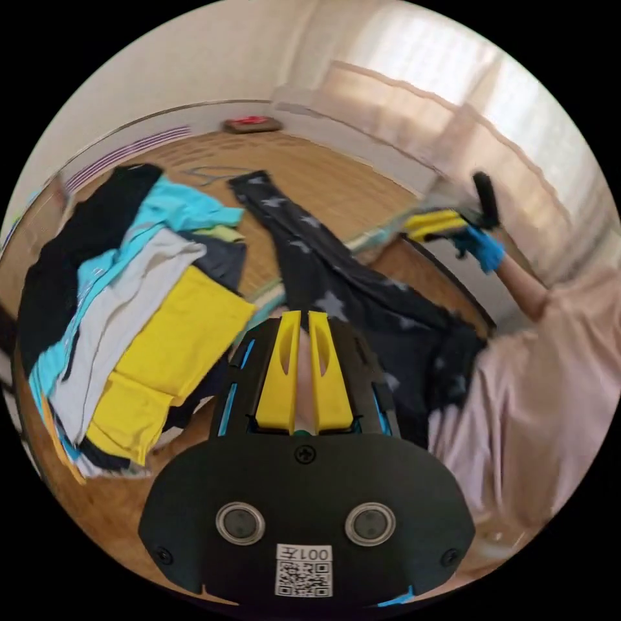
Measured from the camera, the spot at 455,260 is 138.6 cm away.
From the spot at 468,262 to the spot at 222,409 it is 204.7 cm.
The spot at 222,409 is at a depth of 6.2 cm.
The actual distance between the spot at 455,260 and the spot at 233,392 is close to 200.5 cm.
The distance from the camera to the spot at 192,389 is 25.1 cm.
